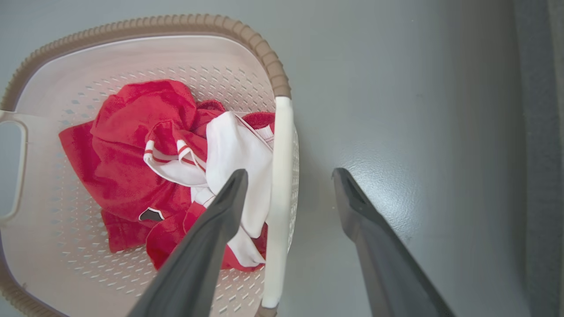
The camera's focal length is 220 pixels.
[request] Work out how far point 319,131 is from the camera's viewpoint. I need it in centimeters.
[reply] 25.6 cm
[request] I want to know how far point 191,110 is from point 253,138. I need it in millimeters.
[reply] 69 mm
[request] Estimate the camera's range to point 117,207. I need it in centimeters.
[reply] 23.4 cm
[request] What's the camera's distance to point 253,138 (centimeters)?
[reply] 21.2 cm
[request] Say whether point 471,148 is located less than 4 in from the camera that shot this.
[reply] no
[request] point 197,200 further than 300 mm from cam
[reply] no
